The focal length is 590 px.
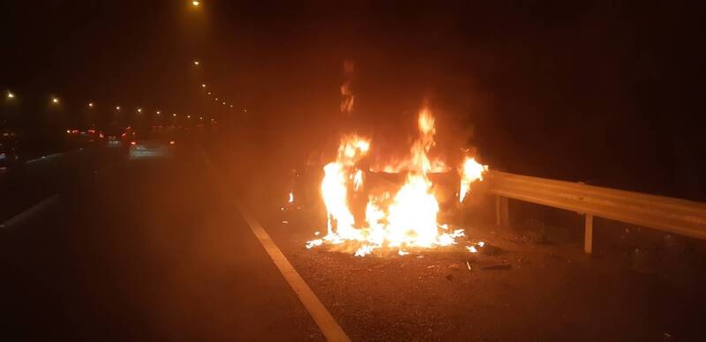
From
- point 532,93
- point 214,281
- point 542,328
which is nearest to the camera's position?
point 542,328

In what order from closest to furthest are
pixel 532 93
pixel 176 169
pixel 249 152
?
pixel 532 93 → pixel 176 169 → pixel 249 152

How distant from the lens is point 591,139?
1495 centimetres

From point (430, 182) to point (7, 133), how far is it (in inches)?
1119

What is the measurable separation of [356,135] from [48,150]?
111 feet

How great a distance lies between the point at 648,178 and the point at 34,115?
78.8 m

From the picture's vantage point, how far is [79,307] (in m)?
6.00

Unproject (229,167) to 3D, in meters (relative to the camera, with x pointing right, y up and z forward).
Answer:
(-5.25, 0.13, 25.14)

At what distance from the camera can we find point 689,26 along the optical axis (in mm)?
13141

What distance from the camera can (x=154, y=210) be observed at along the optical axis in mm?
12789

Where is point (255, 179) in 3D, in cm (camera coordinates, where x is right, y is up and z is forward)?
(-326, -28, 1983)

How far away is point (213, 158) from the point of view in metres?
31.7

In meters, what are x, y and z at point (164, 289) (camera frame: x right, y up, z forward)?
(-2.11, -1.33, 6.66)

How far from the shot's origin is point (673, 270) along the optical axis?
7035 millimetres

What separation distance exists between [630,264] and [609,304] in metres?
1.82

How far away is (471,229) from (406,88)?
13.6ft

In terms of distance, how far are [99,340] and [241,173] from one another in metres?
17.5

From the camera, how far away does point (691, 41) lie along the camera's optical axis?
13125 mm

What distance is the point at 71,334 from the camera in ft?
17.1

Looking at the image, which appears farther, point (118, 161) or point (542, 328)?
point (118, 161)

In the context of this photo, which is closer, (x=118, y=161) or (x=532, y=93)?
(x=532, y=93)

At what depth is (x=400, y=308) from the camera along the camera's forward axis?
5.80 metres

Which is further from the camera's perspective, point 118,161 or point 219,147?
point 219,147
